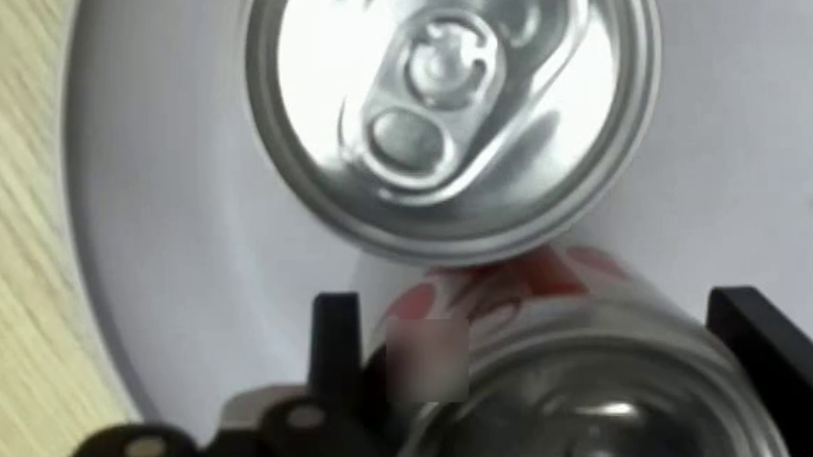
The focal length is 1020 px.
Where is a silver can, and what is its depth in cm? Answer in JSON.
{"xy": [450, 56], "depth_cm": 13.2}
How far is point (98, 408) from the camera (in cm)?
26.3
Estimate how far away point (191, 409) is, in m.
0.252
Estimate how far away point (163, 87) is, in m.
0.231
